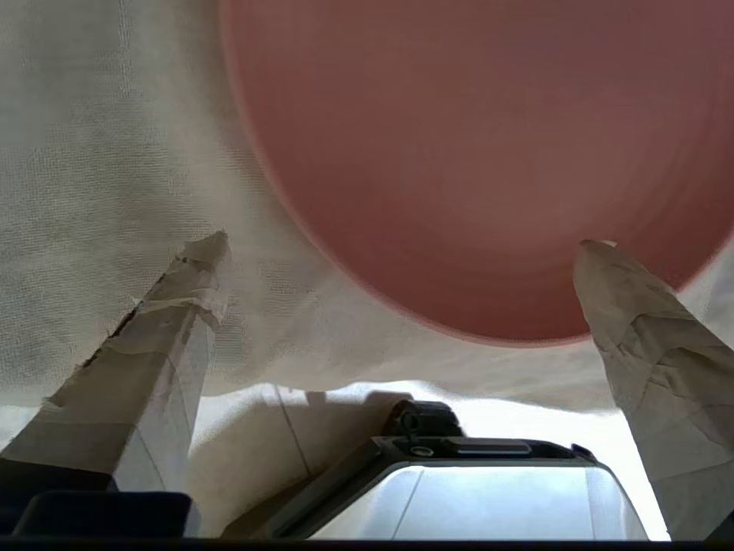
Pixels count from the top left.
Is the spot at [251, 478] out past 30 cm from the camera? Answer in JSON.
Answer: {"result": true}
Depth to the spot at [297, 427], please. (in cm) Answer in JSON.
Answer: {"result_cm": 65.2}
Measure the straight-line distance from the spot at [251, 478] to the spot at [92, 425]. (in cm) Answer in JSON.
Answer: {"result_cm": 61.8}
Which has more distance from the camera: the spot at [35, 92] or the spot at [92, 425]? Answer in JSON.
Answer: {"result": "spot at [35, 92]"}
